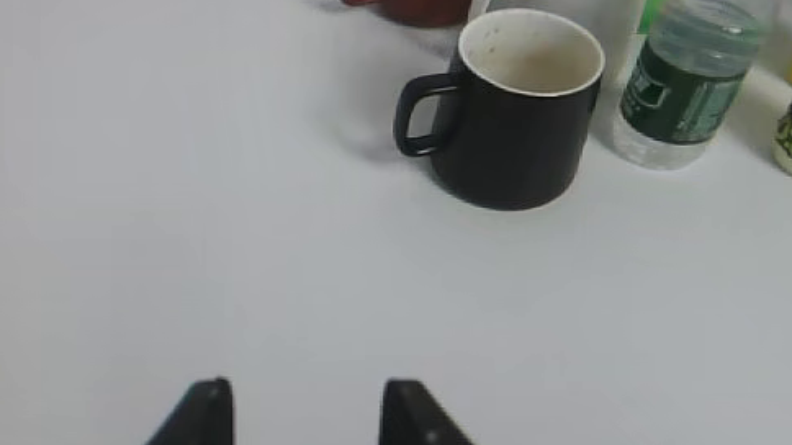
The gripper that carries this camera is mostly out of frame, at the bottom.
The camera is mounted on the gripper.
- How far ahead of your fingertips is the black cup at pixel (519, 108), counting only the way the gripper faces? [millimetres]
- ~324 mm
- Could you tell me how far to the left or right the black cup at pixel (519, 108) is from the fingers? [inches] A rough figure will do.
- 5 in to the right
